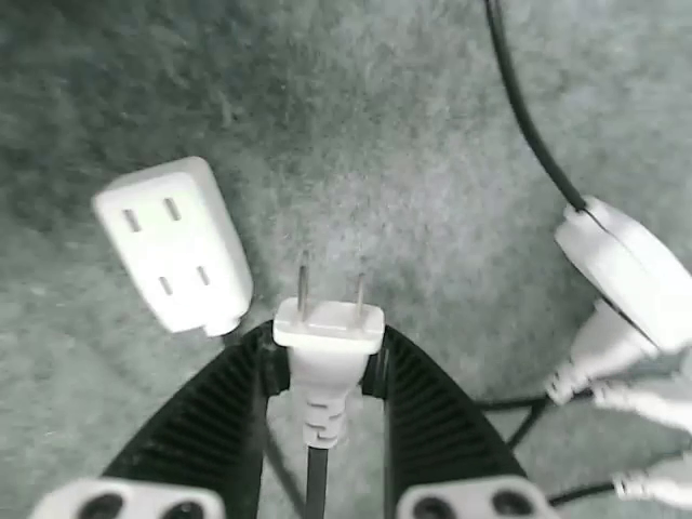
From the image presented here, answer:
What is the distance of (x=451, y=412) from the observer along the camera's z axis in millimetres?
96

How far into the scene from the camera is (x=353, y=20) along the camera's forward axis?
137 mm

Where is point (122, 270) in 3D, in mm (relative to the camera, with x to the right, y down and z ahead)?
(-78, 4, 164)

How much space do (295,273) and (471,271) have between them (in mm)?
62

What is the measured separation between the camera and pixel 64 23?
133 mm

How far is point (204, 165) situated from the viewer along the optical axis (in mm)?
144

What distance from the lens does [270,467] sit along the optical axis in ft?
0.66

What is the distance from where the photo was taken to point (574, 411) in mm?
202

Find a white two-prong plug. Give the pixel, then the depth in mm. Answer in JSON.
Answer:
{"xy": [327, 325], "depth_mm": 118}

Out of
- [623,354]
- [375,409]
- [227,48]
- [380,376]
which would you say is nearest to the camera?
[380,376]

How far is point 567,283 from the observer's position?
0.18m

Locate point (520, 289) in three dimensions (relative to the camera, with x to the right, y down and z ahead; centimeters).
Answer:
(5.9, 1.0, 17.6)

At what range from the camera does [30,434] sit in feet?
0.61

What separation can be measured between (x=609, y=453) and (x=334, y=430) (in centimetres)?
14.9

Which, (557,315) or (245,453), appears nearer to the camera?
(245,453)

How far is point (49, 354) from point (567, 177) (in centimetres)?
18.9

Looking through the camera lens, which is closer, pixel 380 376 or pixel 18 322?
pixel 380 376

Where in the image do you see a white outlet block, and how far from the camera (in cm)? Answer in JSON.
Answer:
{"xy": [174, 243], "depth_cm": 14.0}

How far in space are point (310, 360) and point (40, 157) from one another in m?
0.10
